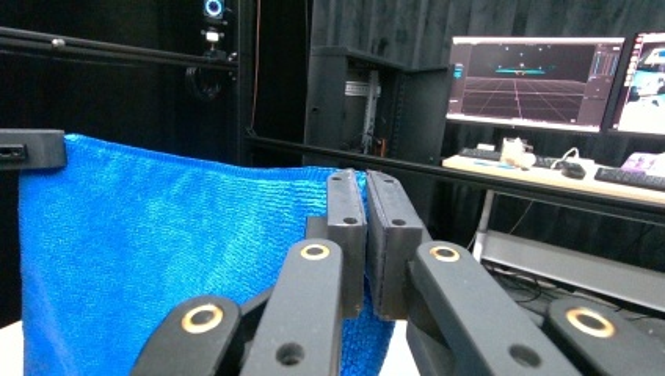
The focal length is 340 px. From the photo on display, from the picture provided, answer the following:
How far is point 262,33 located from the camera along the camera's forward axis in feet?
4.70

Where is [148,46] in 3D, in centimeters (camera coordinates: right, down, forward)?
(-68.8, -53.1, 126.8)

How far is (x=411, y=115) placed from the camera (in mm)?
1838

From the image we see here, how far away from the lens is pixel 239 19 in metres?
1.34

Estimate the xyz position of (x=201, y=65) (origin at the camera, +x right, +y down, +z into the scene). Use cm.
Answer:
(-50.2, -47.3, 130.8)

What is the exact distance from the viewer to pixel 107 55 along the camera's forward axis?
104.8 cm

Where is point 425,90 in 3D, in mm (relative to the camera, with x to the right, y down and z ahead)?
(459, -478, 1666)

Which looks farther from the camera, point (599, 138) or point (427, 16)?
point (427, 16)

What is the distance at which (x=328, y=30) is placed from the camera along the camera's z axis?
2.27 metres

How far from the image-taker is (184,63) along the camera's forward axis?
4.093 feet

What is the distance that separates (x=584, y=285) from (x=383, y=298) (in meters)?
1.73

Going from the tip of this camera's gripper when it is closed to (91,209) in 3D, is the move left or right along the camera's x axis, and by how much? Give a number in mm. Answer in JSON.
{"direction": "left", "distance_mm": 168}

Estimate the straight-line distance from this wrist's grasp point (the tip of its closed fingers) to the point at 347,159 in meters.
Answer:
1.16

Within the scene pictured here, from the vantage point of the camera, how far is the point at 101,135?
3.976 feet

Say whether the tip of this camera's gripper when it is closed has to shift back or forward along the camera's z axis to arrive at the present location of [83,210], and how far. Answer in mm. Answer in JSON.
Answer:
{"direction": "forward", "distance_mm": 115}

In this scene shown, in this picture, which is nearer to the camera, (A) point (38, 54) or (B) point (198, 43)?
(A) point (38, 54)

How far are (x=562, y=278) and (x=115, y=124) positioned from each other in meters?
1.89

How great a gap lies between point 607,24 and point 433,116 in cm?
92.0

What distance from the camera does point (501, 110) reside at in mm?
1433

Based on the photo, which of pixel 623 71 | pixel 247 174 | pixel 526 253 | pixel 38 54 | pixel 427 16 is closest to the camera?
pixel 247 174

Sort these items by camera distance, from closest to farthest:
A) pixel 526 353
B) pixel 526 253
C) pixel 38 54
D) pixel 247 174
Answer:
pixel 526 353 < pixel 247 174 < pixel 38 54 < pixel 526 253

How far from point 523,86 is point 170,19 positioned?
142.5 cm

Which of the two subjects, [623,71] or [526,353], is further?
[623,71]

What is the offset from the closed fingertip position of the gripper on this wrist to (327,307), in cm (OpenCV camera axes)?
(-1.0, 1.3, -5.6)

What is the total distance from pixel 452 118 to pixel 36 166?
1.51 m

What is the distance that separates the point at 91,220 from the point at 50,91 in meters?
1.17

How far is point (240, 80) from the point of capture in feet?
4.66
